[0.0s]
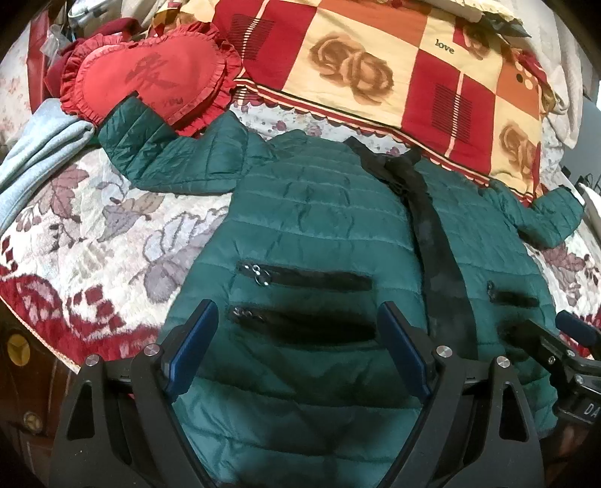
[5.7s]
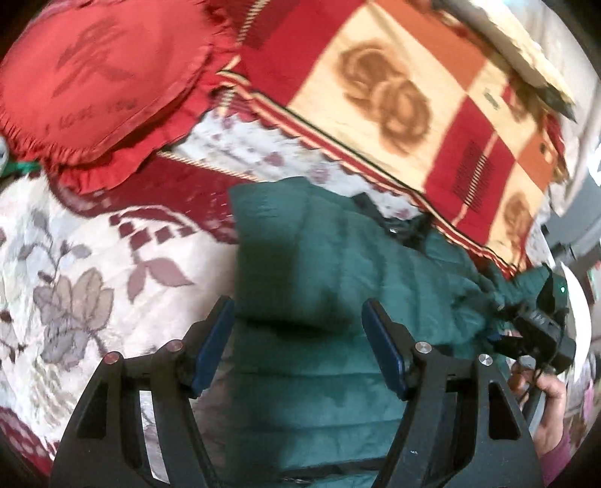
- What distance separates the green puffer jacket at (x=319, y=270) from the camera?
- 21.2 cm, roughly.
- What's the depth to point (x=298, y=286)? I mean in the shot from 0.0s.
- 18.4 cm or so.
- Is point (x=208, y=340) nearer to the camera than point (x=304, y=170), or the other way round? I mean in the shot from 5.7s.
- Point (x=208, y=340) is nearer.
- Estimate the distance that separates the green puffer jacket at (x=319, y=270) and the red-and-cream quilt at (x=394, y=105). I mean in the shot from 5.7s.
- About 31.5 cm, straight-line.
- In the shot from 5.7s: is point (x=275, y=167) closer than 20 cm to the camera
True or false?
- False
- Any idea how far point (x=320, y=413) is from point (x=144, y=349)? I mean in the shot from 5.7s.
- Close to 16.4 cm.
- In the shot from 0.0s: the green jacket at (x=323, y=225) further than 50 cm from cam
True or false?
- False
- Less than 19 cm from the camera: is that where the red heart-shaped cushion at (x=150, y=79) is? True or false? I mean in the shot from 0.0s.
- False
